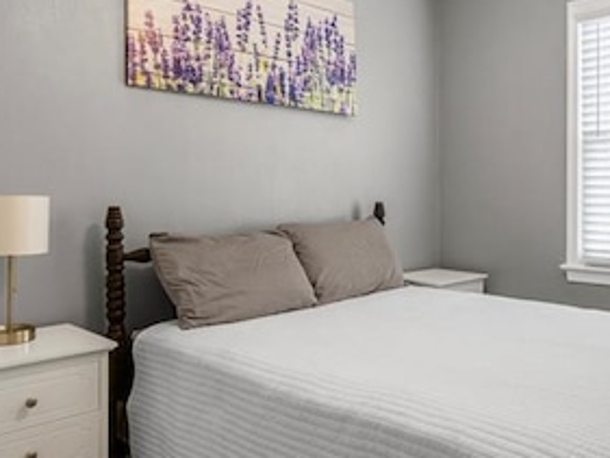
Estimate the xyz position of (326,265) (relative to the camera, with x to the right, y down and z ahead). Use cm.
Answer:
(12, 17, 305)

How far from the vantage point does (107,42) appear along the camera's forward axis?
109 inches

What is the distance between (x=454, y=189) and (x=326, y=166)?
1053 millimetres

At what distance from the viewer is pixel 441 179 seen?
14.0 feet

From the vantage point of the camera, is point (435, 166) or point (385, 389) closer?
point (385, 389)

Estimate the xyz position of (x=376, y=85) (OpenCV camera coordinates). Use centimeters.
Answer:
(46, -89, 384)

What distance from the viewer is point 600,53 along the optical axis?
3.34 metres

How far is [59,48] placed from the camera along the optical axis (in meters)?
2.63

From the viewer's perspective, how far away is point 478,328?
7.71ft

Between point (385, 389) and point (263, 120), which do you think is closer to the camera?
point (385, 389)

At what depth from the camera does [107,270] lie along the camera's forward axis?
8.84ft

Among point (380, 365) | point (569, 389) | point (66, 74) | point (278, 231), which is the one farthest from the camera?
point (278, 231)

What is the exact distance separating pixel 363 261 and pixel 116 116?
1.31 m

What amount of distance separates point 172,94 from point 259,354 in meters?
1.40

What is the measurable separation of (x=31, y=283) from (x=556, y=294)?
2719mm

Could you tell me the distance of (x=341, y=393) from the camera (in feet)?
5.71

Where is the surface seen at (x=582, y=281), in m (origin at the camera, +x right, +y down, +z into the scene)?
(1.62, 0.30, 3.47)

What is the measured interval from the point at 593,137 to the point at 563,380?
2.19m

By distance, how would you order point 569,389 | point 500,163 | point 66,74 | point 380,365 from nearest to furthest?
point 569,389 < point 380,365 < point 66,74 < point 500,163

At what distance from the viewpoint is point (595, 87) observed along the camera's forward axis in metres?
3.37

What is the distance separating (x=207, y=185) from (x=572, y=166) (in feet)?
6.72

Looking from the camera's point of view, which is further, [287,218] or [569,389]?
[287,218]

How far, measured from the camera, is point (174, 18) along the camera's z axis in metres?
2.92
